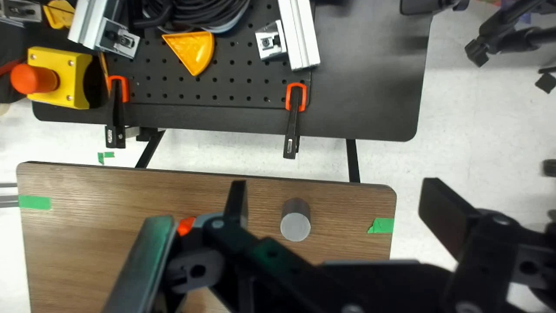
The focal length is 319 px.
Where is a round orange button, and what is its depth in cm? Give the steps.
Location: (32, 79)
Edges: (34, 66), (34, 93)
Size in the image = 93 − 66 = 27 px
Physical size ≈ 3.6 cm
Distance from the camera = focal length × physical size ÷ size in the image = 319 × 3.6 ÷ 27 = 42.5 cm
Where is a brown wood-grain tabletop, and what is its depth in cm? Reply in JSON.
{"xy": [109, 191], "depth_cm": 52.8}
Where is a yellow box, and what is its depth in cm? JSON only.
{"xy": [71, 82], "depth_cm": 47.3}
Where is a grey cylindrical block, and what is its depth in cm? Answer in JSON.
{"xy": [295, 226], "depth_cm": 44.3}
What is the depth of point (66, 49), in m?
0.508
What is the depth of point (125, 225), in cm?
53.5
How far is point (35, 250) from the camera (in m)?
0.560
